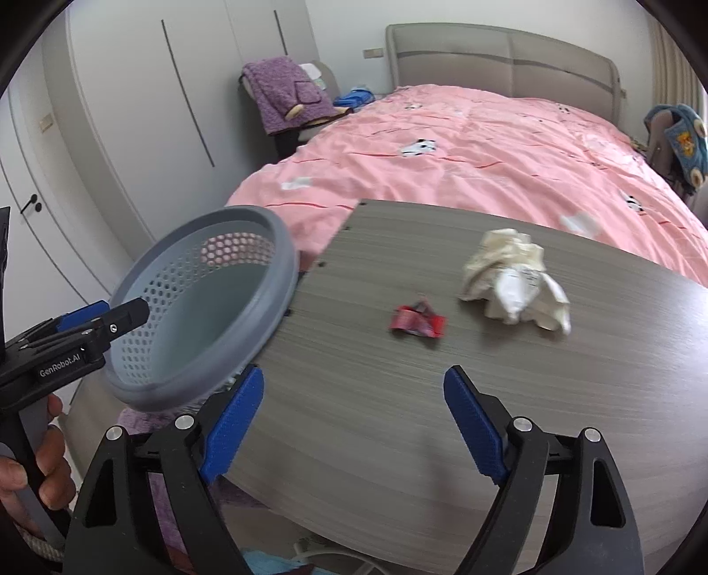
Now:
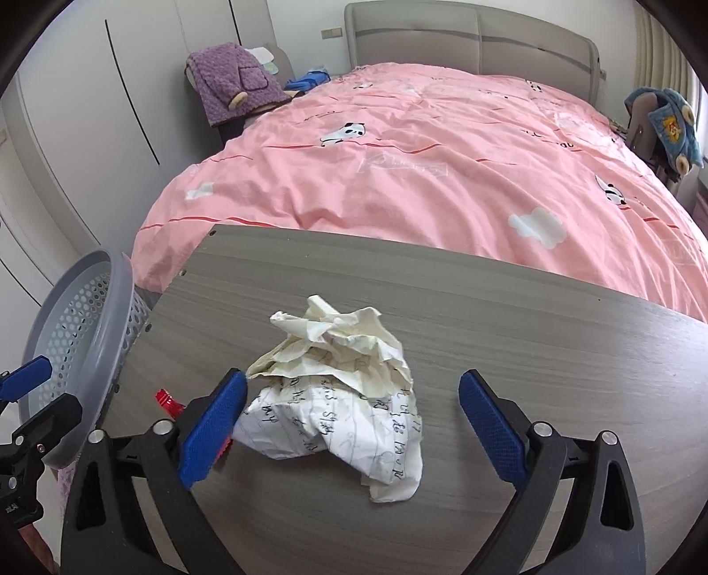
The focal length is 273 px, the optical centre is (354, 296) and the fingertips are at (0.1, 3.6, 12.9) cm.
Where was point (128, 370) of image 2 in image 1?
[304, 297]
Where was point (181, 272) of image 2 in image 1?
[344, 228]
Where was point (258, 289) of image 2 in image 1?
[418, 236]
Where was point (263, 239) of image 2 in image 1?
[412, 208]
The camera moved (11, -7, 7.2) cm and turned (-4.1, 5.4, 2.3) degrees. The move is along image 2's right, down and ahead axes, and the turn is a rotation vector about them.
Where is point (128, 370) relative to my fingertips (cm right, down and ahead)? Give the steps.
Same point in image 1: (304, 297)
Lens distortion: too large to triangulate
Estimated depth: about 15.0 cm
Right of the camera: about -17.5 cm
Down from the camera: about 5.7 cm
From the fingertips = (right, down, depth) - fingertips = (-17.5, 5.7, 15.0) - (0.1, 3.6, 12.9) = (-17.6, 2.1, 2.1) cm
Between the fingers? no
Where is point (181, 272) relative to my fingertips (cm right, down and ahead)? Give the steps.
Same point in image 1: (344, 228)
Lens distortion: too large to triangulate
Estimated depth: about 20.3 cm
Right of the camera: about -15.2 cm
Down from the camera: about -2.1 cm
From the fingertips = (right, down, depth) - fingertips = (-15.2, -2.1, 20.3) - (0.1, 3.6, 12.9) = (-15.3, -5.7, 7.4) cm
Between the fingers? no
